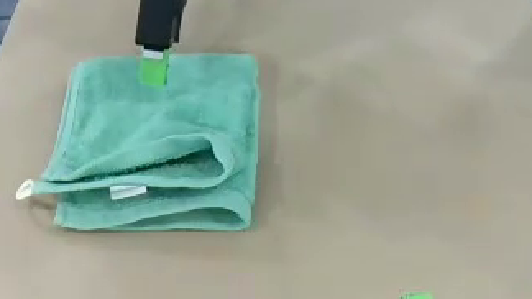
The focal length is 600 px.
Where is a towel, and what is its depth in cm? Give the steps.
Location: (150, 158)
Edge pixels: (56, 142), (256, 142)
Apparent size = 256 - 56 = 200 px
Actual size ≈ 17.9 cm
Depth = focal length · actual size / apparent size = 600 · 17.9 / 200 = 53.7 cm
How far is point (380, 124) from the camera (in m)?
0.53
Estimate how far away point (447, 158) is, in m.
0.50
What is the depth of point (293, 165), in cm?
50.7
